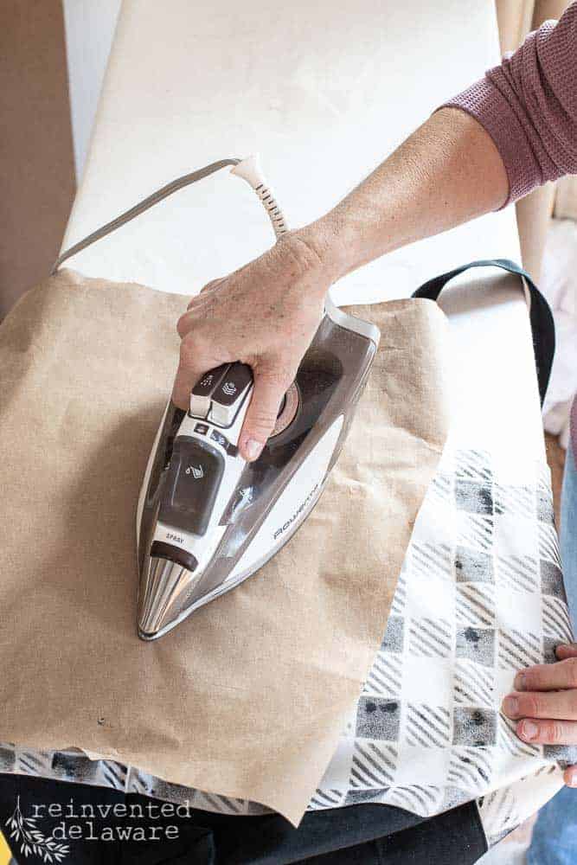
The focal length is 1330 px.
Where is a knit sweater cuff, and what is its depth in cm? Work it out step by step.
Location: (502, 133)
Edges: (476, 83), (531, 189)
Apparent size = √((531 − 476)² + (189 − 83)²) = 119 px
True size ≈ 9.5 cm
Distance = focal length × true size ÷ apparent size = 1330 × 9.5 ÷ 119 = 106.2 cm
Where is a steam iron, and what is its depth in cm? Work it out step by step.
Location: (230, 491)
Edges: (144, 637), (334, 308)
Apparent size = √((334 − 144)² + (637 − 308)²) = 380 px
True size ≈ 27.0 cm
Distance = focal length × true size ÷ apparent size = 1330 × 27.0 ÷ 380 = 94.5 cm
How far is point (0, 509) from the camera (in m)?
0.977
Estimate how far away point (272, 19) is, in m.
1.479
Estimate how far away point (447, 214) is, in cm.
106.3
